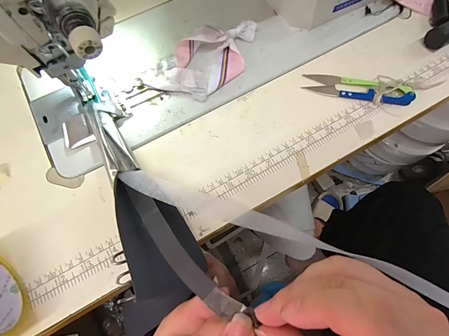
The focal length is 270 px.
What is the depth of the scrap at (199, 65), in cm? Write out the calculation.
Endpoints: (158, 90), (253, 21)
Actual size ~ 14.0 cm
Size in pixels = sqrt((253 - 158)**2 + (90 - 21)**2) = 117 px
Distance from the camera = focal length * actual size / size in pixels = 270 * 14.0 / 117 = 32.3 cm
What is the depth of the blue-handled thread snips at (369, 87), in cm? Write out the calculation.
Endpoints: (303, 76), (415, 91)
Actual size ~ 13.0 cm
Size in pixels = sqrt((415 - 303)**2 + (91 - 76)**2) = 113 px
Distance from the camera = focal length * actual size / size in pixels = 270 * 13.0 / 113 = 31.1 cm
